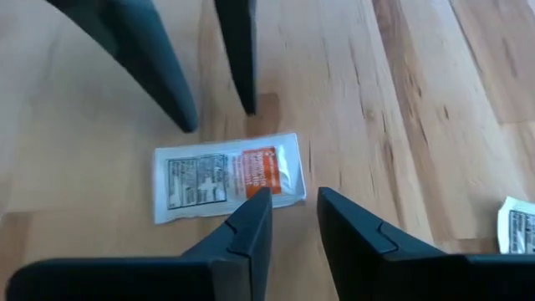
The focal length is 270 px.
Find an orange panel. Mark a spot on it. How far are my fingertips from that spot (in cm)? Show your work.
Where the fingertips would meet: pixel (299, 197), depth: about 10.9 cm
Orange panel: pixel (260, 170), depth: about 12.2 cm
Ahead = object depth - fingertip depth = 12.2 - 10.9 = 1.3 cm
Right of the fingertips: about -1.6 cm
Down from the fingertips: about -1.0 cm
Distance = sqrt(ahead^2 + right^2 + down^2) = sqrt(1.3^2 + (-1.6)^2 + (-1.0)^2) = 2.3 cm
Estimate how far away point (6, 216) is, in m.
0.118
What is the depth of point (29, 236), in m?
0.115
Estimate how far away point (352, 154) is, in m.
0.126
